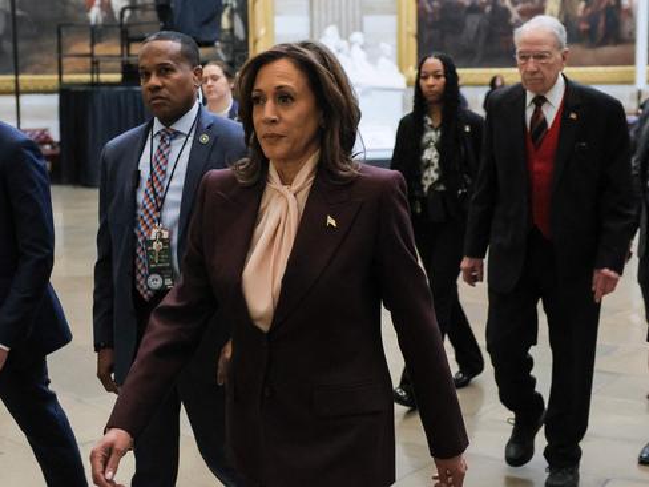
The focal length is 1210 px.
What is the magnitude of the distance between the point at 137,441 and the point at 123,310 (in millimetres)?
437

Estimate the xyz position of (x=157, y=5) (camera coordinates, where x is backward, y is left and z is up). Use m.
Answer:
(-15.90, 2.21, 3.14)

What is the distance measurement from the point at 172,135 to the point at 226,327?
65cm

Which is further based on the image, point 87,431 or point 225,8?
point 225,8

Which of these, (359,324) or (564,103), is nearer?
(359,324)

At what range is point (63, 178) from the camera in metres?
20.6

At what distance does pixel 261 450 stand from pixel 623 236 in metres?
2.52

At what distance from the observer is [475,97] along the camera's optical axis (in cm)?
2396

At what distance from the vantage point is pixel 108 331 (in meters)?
3.95

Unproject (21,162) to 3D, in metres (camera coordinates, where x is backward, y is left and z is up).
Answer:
(-3.87, 0.98, 0.26)

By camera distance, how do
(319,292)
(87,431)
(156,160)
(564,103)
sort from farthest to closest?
1. (87,431)
2. (564,103)
3. (156,160)
4. (319,292)

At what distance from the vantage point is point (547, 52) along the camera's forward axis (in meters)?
4.88

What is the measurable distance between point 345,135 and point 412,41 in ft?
70.6

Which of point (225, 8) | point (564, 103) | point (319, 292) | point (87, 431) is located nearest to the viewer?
point (319, 292)

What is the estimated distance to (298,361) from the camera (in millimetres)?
2656

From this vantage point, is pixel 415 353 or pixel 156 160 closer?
pixel 415 353

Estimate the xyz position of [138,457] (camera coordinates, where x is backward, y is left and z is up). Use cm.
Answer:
(-388, 60, -69)

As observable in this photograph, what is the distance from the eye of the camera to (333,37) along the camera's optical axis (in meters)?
20.2

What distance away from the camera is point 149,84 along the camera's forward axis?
12.7 feet

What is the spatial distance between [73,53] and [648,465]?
62.4 ft

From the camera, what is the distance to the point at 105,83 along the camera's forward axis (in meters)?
21.3

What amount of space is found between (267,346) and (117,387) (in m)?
1.46

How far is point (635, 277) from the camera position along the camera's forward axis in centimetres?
1063
